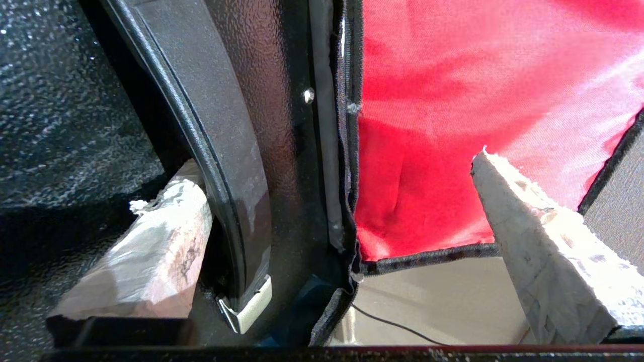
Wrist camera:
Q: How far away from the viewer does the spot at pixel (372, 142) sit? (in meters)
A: 0.214 meters or so.
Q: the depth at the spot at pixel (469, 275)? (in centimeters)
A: 39.7 centimeters.
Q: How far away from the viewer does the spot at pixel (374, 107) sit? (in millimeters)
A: It's roughly 201 millimeters from the lens.
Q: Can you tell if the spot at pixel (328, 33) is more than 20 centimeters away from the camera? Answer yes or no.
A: no
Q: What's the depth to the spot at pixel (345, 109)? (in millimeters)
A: Maybe 181 millimeters.
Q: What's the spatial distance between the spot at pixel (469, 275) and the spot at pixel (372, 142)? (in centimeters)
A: Estimated: 27.5 centimeters.
